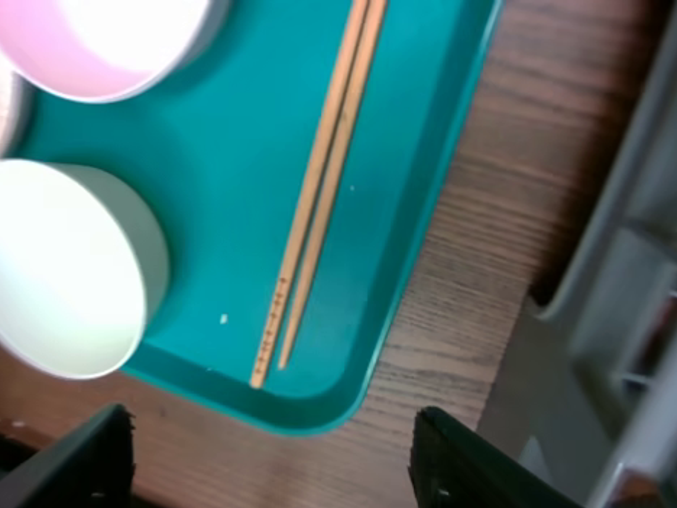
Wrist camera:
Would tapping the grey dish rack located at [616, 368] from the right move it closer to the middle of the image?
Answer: yes
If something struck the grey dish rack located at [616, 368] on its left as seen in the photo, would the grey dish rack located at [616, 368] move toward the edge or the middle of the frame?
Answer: the edge
